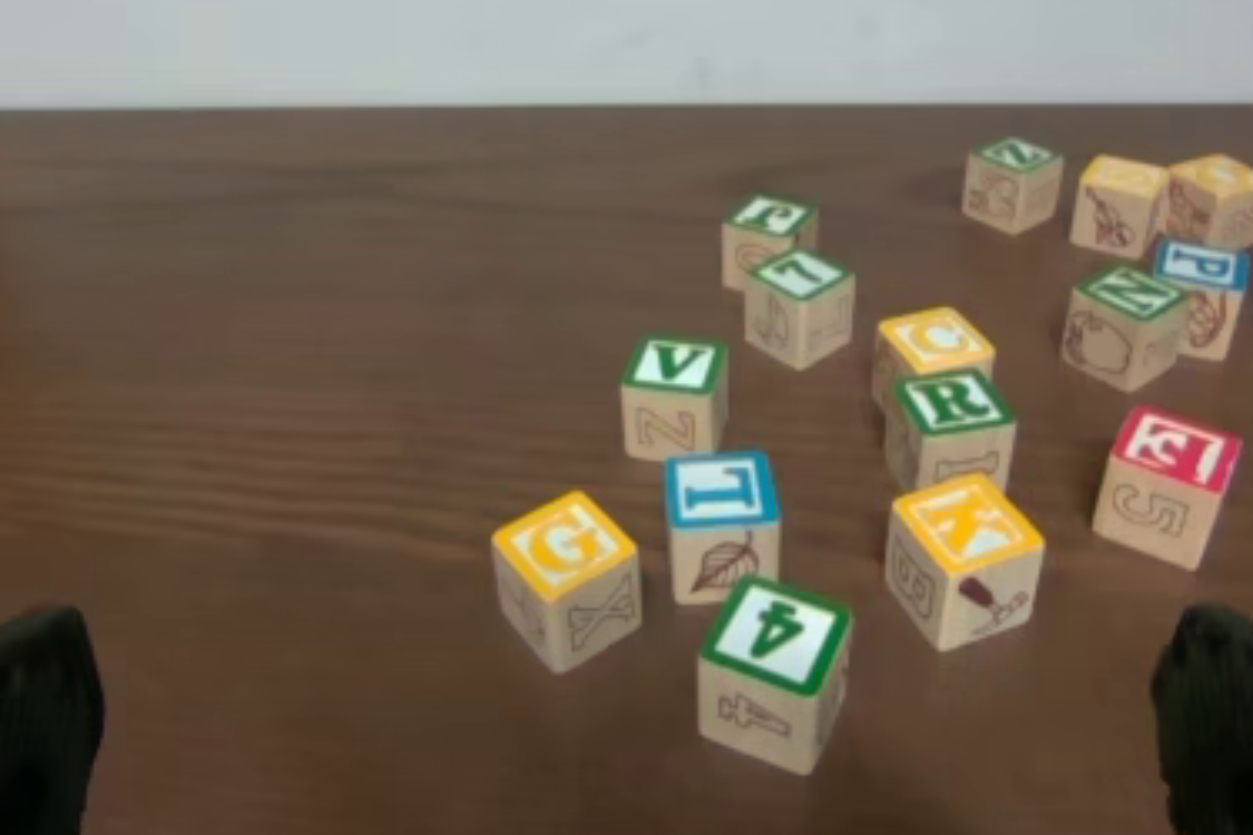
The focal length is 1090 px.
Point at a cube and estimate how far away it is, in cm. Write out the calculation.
Pixel: (776, 652)
Endpoints: (747, 752), (800, 593)
Span in the image = √((800 − 747)² + (752 − 593)²) = 168 px
Physical span ≈ 4.0 cm
Distance from the camera = focal length × physical span ÷ span in the image = 1090 × 4.0 ÷ 168 = 26.0 cm
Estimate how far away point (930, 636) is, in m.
0.292
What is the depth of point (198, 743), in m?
0.279
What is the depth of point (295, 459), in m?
0.375
